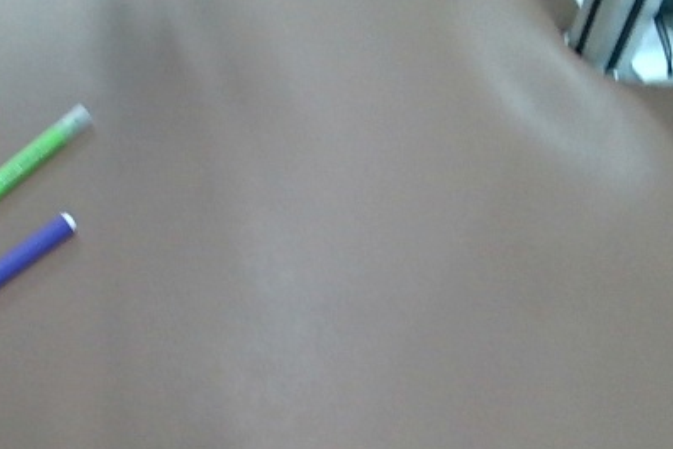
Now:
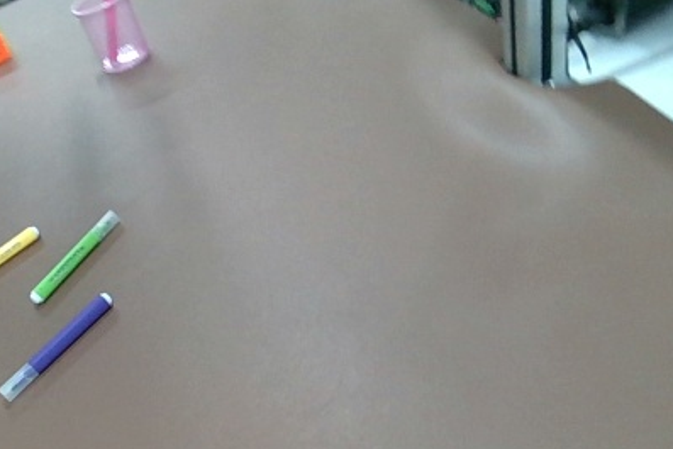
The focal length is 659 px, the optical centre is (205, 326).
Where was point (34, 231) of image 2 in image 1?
out of view
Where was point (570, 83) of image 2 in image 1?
[634, 79]
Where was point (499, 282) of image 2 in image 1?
[535, 305]
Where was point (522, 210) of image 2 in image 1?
[568, 223]
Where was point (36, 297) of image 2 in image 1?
out of view
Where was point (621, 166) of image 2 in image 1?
out of view
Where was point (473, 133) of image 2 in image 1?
[521, 112]
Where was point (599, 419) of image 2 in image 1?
out of view
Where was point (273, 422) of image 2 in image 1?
[263, 424]
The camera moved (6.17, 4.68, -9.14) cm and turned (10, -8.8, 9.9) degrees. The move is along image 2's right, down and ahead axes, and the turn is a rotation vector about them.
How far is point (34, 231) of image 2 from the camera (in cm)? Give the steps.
Match in image 1: out of view, so can't triangulate
Estimated depth ~ 74.8 cm
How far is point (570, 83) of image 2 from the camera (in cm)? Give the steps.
Match in image 1: (634, 79)
Lens distortion: small
Corrected for the turn = (634, 79) rotated by (-10, 8.8, -9.9) degrees = (717, 102)
Parallax in x = 717 - 570 = 147 px
Pixels from centre = 717 - 205 = 512 px
Depth = (focal length * move right - pixels from centre * move ahead) / parallax = (659 * 6.17 - 512 * (-9.14)) / 147 = (4066.03 - (-4679.68)) / 147 = 8745.71 / 147 = 59.5 cm
